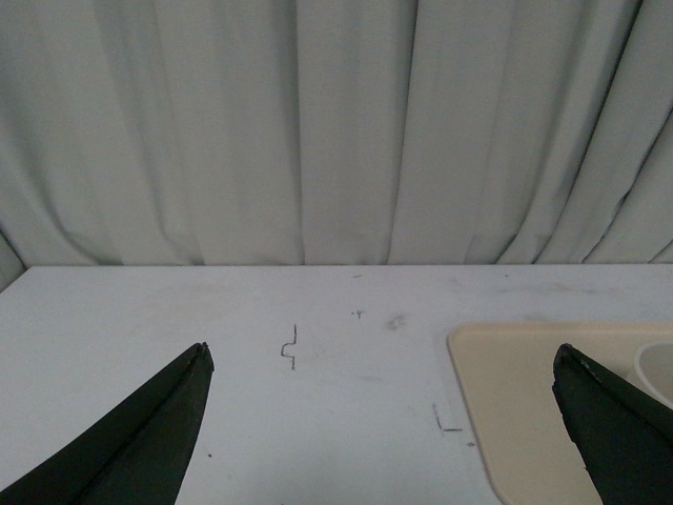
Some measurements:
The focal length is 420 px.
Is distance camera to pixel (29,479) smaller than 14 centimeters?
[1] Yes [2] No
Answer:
[1]
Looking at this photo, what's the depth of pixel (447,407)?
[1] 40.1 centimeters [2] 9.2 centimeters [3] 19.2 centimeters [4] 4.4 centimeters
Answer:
[1]
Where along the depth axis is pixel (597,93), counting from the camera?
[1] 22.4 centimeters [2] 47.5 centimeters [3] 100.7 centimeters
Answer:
[2]
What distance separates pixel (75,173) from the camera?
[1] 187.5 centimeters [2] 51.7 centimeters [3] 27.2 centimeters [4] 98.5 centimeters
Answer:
[2]
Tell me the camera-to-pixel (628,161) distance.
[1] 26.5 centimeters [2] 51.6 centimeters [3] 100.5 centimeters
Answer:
[2]
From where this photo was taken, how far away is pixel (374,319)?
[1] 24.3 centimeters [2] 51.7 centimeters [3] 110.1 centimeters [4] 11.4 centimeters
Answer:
[2]
